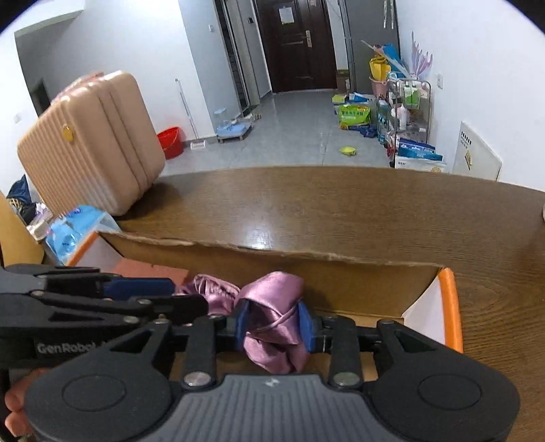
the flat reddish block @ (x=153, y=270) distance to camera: 224 millimetres
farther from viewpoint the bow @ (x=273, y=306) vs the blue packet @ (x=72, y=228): the blue packet
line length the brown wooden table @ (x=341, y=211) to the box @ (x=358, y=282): 142 millimetres
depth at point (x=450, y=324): 106 millimetres
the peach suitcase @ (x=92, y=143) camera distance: 267 millimetres
